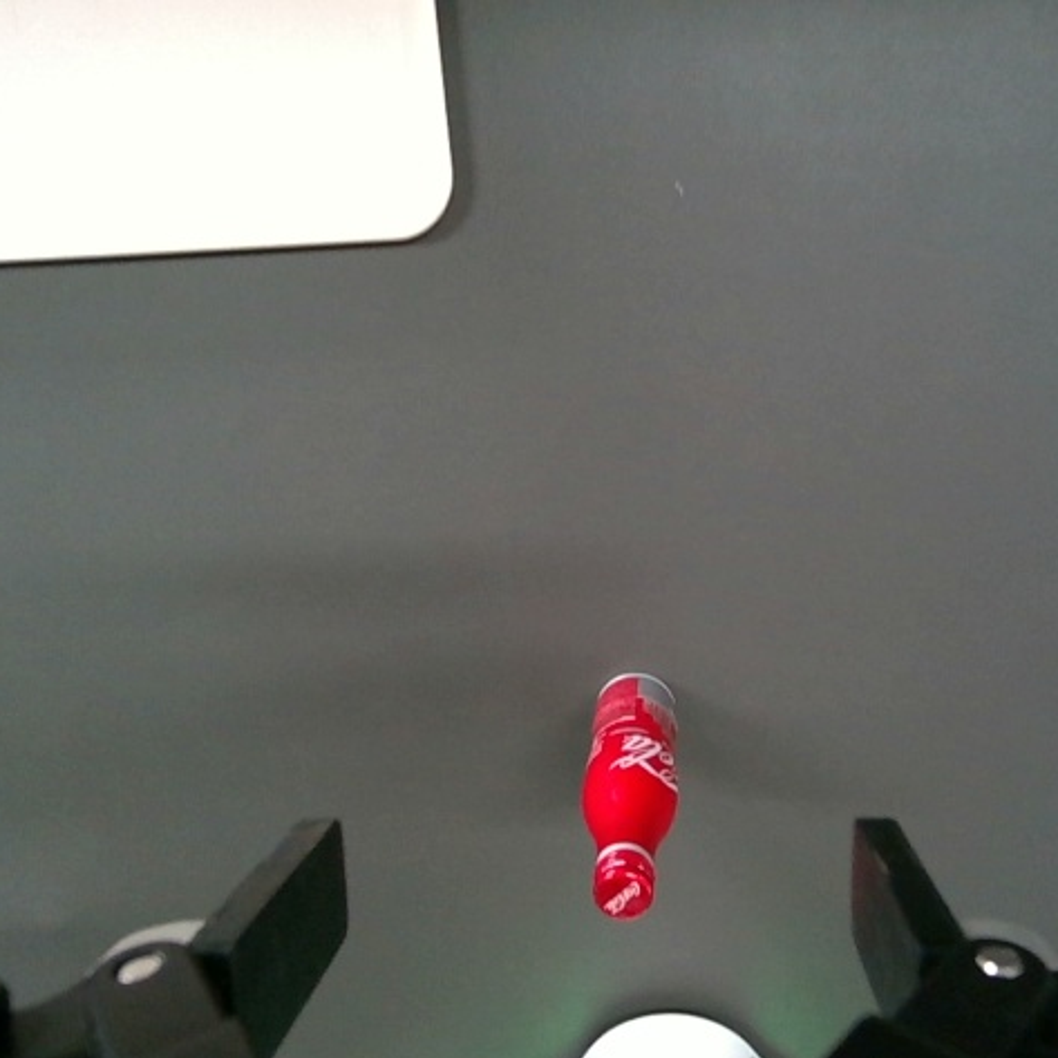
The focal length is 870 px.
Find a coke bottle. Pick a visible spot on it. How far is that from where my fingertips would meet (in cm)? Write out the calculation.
Where the fingertips would meet: at (589, 834), depth ≈ 15.5 cm
Coke bottle: at (629, 777), depth ≈ 45.4 cm
Ahead = object depth - fingertip depth = 45.4 - 15.5 = 29.9 cm
Right of the fingertips ≈ 0.3 cm
Down from the fingertips ≈ 7.3 cm
Straight-line distance = sqrt(ahead^2 + right^2 + down^2) = sqrt(29.9^2 + 0.3^2 + 7.3^2) = 30.8 cm
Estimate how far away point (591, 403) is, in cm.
51.8
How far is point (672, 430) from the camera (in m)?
0.523
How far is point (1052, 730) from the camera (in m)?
0.578
